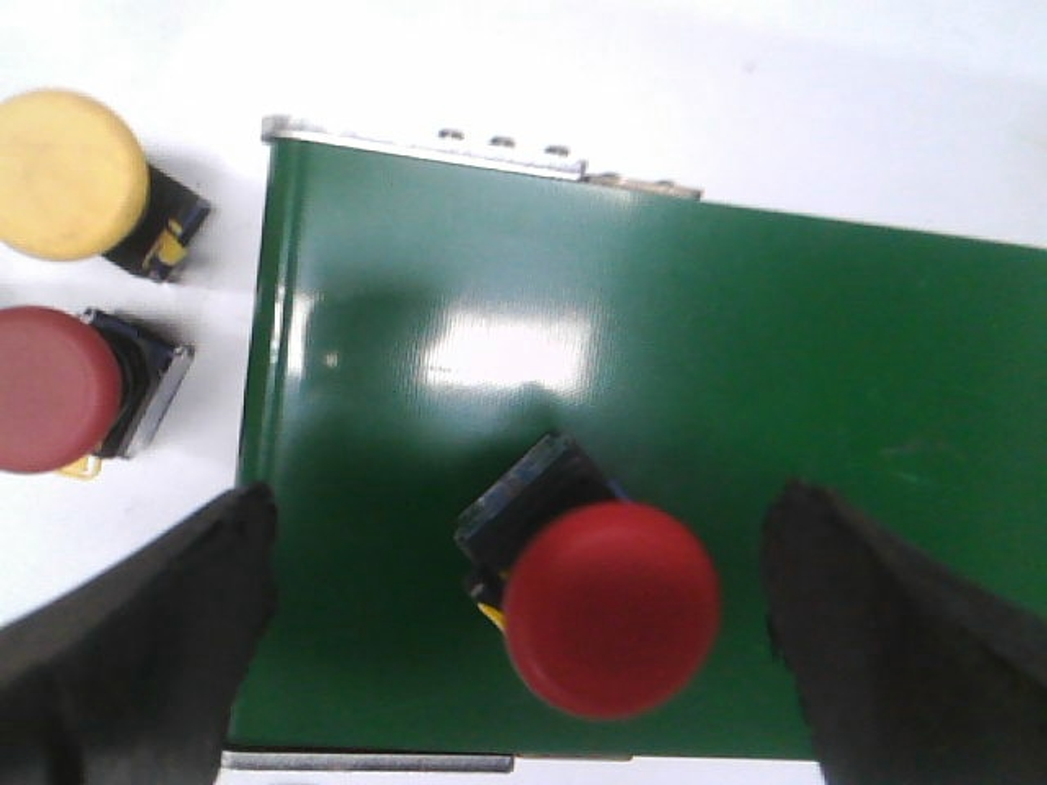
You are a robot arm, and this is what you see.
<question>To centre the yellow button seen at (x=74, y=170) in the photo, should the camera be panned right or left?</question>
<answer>Left.</answer>
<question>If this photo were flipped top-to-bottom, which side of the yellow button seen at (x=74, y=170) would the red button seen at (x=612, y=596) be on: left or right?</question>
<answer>Right.</answer>
